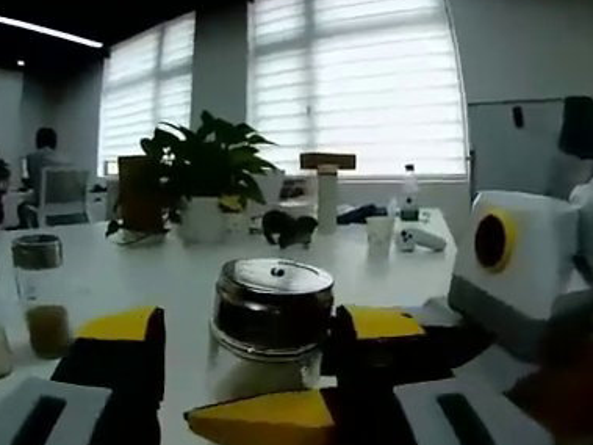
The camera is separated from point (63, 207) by 203.5cm.
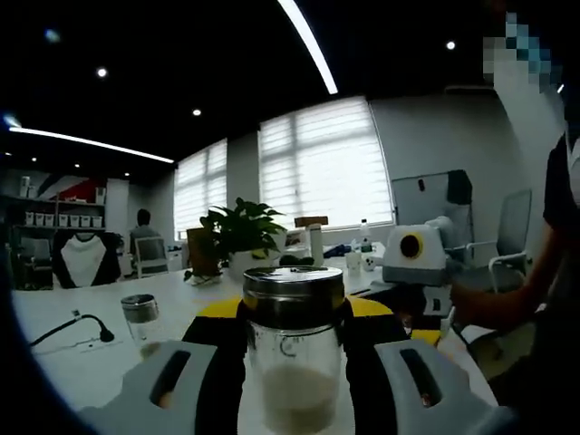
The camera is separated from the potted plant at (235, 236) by 78.4cm.
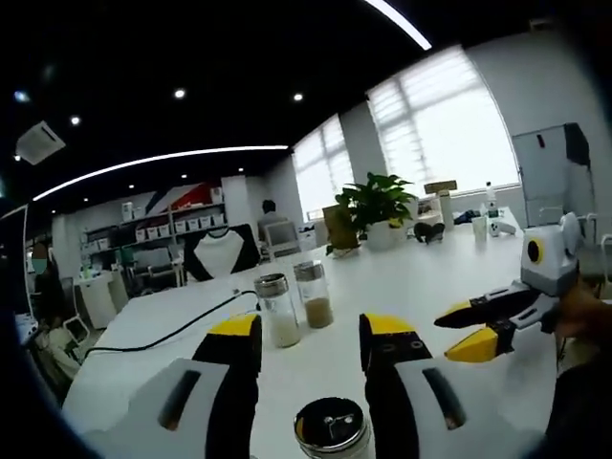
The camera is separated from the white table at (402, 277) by 49.8cm.
